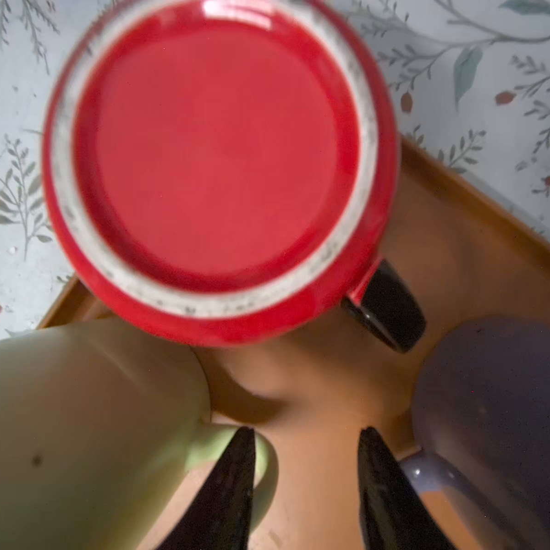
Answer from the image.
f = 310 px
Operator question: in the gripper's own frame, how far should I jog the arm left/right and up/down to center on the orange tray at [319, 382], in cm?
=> right by 0.7 cm; down by 2.5 cm
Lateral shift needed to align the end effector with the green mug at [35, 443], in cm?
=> left by 5.9 cm
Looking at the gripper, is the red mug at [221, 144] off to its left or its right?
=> left
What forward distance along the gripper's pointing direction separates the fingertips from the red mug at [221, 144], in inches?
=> 0.4 in
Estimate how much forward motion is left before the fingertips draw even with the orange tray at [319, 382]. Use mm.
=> 47 mm
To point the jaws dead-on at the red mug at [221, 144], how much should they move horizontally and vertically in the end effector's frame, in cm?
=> left by 1.8 cm; up by 8.0 cm
